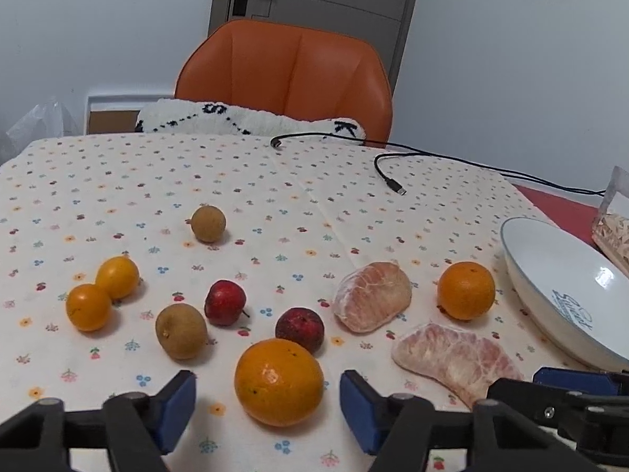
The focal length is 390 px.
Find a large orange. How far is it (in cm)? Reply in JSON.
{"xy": [278, 381], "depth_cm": 15.3}
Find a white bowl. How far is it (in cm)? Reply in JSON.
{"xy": [576, 296], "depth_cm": 29.9}
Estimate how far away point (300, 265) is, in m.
0.27
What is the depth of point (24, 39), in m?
1.13
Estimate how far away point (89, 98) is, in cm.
139.1
